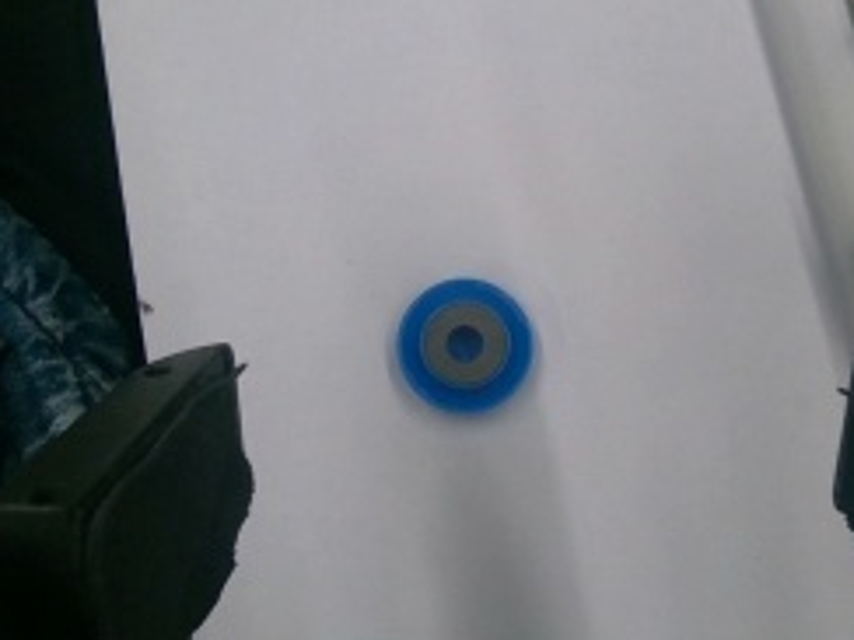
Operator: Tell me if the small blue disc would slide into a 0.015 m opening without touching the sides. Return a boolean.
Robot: false
